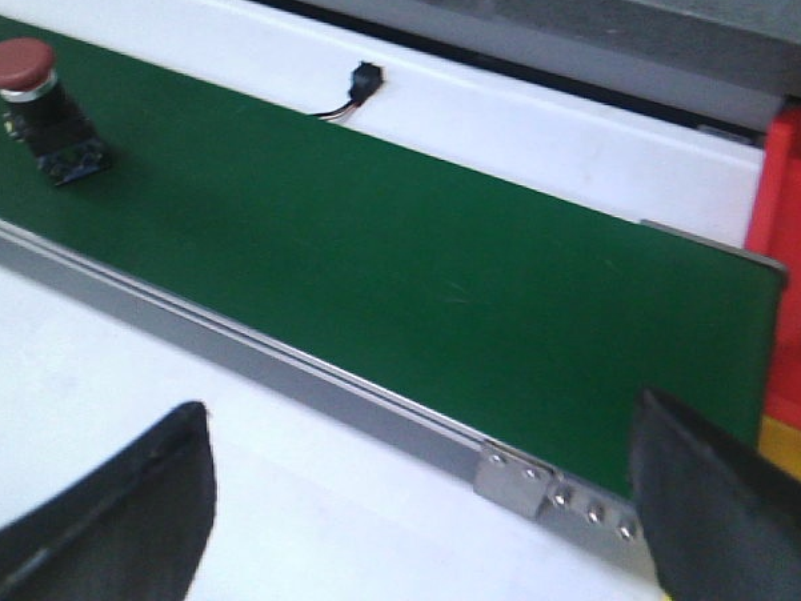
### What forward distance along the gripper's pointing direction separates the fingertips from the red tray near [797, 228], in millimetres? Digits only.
334

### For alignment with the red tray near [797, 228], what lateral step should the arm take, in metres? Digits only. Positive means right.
0.254

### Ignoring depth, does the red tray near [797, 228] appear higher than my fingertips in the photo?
yes

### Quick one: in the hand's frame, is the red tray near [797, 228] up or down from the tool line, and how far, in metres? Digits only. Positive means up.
-0.063

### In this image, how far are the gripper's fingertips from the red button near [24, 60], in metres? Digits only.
0.317

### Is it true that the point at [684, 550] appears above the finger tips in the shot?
no

